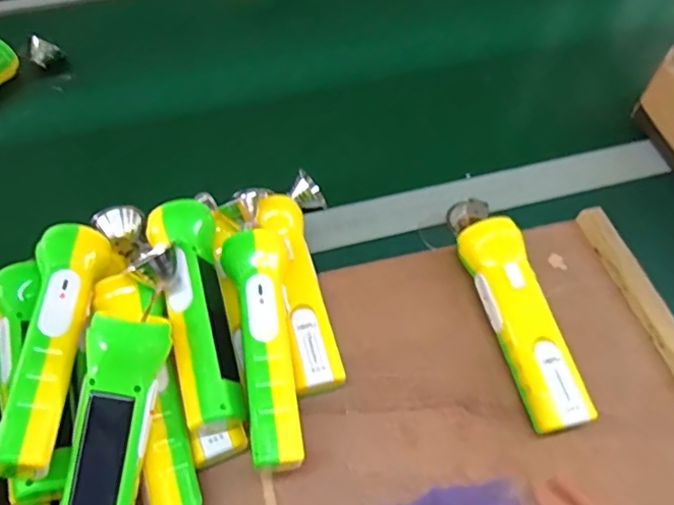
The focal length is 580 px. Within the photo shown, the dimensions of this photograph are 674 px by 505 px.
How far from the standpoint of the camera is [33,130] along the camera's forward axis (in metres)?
0.657

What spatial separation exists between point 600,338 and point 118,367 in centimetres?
37.8

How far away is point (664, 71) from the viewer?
569 millimetres

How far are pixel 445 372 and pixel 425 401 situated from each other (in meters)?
0.029

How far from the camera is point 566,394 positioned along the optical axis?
1.435ft

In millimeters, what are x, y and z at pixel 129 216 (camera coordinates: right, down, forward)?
(-170, -30, 465)

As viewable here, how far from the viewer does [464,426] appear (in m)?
0.454

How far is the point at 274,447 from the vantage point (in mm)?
370

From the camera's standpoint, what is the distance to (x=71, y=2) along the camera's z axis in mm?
711

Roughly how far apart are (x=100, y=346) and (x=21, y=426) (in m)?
0.060

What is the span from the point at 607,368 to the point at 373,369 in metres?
0.188

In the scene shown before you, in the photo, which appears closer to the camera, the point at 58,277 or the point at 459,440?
the point at 58,277

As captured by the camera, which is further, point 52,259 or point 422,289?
point 422,289

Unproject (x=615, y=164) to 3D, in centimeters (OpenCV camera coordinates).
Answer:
(27.7, -8.9, 60.2)

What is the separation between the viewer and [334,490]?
42.4 cm

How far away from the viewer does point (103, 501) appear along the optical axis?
356 millimetres

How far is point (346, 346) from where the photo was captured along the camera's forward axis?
18.63 inches

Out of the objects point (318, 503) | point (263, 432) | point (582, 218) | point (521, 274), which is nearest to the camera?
point (263, 432)

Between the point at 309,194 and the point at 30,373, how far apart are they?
11.21 inches

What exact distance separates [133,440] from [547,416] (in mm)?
284

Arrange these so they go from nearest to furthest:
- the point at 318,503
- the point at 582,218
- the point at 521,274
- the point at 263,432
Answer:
the point at 263,432
the point at 318,503
the point at 521,274
the point at 582,218

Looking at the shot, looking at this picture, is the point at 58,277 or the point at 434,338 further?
the point at 434,338

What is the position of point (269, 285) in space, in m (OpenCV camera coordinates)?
(-0.049, 0.023, 0.414)
